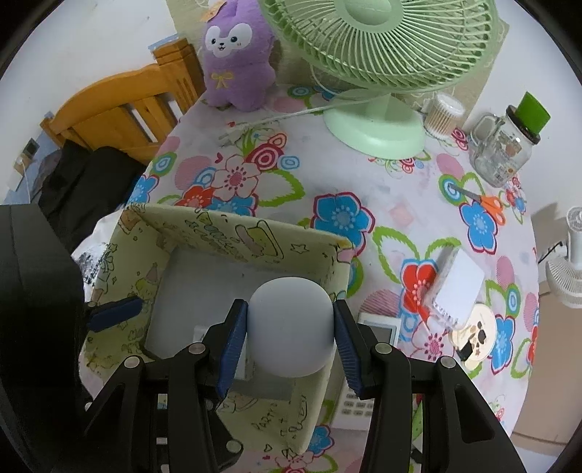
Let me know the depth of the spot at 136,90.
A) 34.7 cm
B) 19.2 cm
A
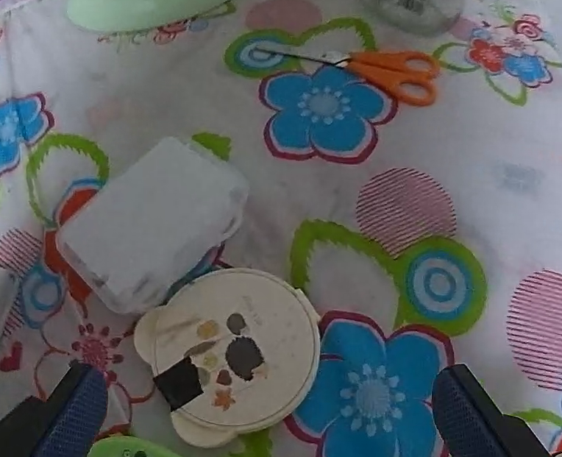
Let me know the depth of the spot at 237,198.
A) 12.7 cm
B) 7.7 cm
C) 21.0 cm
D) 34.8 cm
C
